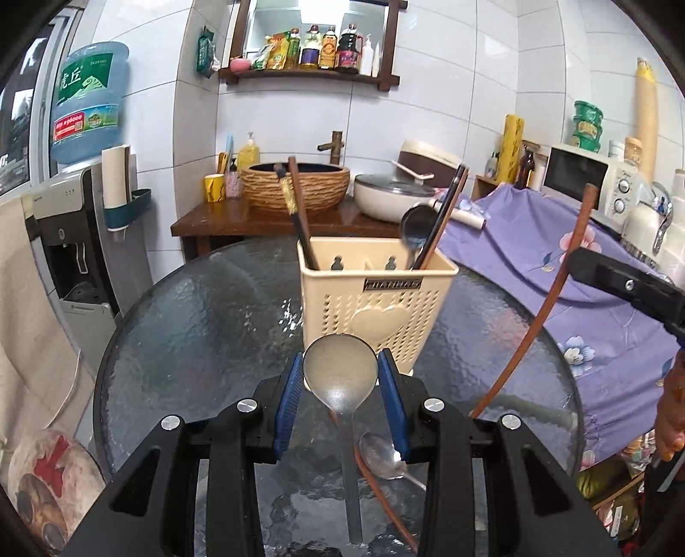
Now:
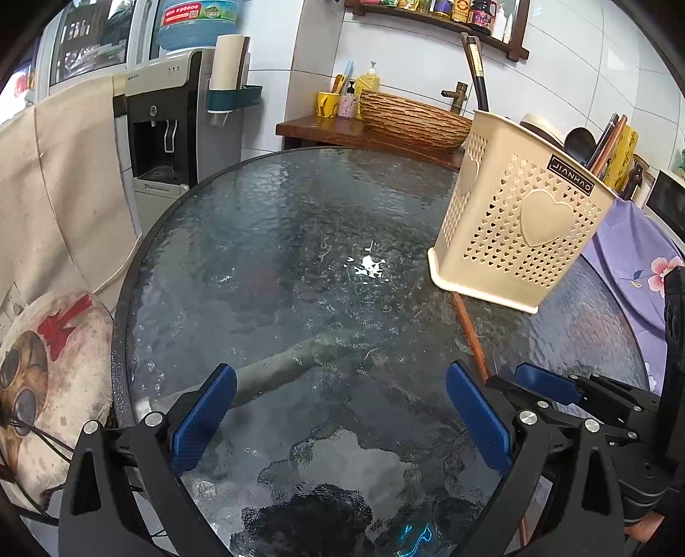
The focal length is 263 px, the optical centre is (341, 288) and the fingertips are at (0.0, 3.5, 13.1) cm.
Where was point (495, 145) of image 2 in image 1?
[309, 293]
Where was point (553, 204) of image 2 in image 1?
[381, 313]
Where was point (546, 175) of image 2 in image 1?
[365, 295]
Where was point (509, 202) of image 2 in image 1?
[338, 327]
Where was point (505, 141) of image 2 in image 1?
[316, 289]
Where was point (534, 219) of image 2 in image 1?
[368, 328]
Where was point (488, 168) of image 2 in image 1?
[310, 309]
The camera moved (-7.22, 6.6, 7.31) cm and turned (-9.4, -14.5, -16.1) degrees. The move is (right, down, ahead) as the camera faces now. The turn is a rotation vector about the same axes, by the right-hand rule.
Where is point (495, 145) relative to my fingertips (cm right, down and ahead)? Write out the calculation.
Match in image 1: (309, 293)
Lens distortion: too large to triangulate
Estimated depth ~ 13.5 cm
Right of the camera ~ 10.3 cm
Down from the camera ~ -9.5 cm
From the fingertips = (right, down, depth) - fingertips = (10.3, -9.5, 13.5) - (0.0, 3.5, 13.1) = (10.3, -13.0, 0.4) cm
Between the fingers? no
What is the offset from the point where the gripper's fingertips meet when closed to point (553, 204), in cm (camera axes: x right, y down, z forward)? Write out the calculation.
Match in image 1: (381, 313)
Lens distortion: too large to triangulate
Estimated depth ~ 14.5 cm
Right of the camera ~ 16.2 cm
Down from the camera ~ -6.4 cm
From the fingertips = (right, down, depth) - fingertips = (16.2, -6.4, 14.5) - (0.0, 3.5, 13.1) = (16.2, -9.9, 1.4) cm
Between the fingers? no
